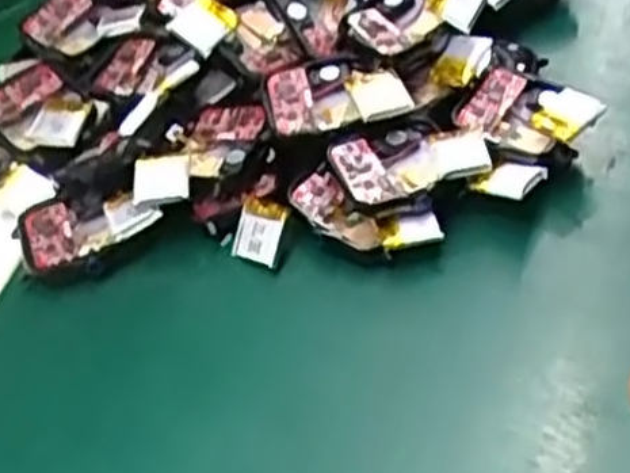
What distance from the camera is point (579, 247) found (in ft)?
1.077

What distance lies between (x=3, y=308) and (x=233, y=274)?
0.256 ft

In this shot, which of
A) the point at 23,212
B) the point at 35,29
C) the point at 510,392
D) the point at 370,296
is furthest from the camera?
the point at 35,29

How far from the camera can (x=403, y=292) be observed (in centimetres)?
32.6

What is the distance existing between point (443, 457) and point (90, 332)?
129 mm

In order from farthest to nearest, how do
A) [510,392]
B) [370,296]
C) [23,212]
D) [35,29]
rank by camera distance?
1. [35,29]
2. [23,212]
3. [370,296]
4. [510,392]

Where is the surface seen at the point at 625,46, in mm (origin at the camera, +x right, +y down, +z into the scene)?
(128, -78, 390)

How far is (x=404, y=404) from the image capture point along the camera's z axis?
299 mm

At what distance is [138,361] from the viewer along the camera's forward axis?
330 millimetres

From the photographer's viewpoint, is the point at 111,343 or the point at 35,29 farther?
the point at 35,29

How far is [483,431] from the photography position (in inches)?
11.41

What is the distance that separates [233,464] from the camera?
0.977 feet

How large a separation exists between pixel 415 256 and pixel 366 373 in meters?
0.048

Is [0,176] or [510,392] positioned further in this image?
[0,176]

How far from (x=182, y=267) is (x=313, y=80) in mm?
85

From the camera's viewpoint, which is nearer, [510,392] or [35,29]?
[510,392]

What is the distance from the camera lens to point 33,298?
35.1cm

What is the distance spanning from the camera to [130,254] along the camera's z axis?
14.05 inches

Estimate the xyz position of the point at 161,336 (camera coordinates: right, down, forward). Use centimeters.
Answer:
(-5.0, 3.3, 33.5)

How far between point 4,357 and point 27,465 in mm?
42

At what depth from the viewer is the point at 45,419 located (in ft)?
1.055

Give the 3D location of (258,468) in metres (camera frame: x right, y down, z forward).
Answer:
(-0.016, 0.067, 0.295)
